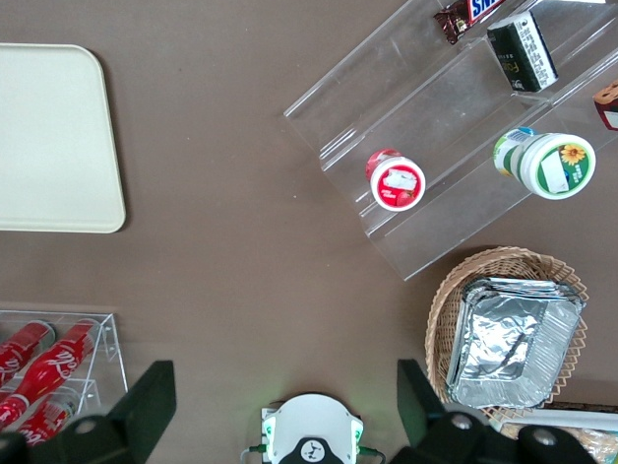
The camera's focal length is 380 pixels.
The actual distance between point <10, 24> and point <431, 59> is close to 557mm.
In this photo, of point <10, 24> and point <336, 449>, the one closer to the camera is point <10, 24>.
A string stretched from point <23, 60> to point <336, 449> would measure 745mm.
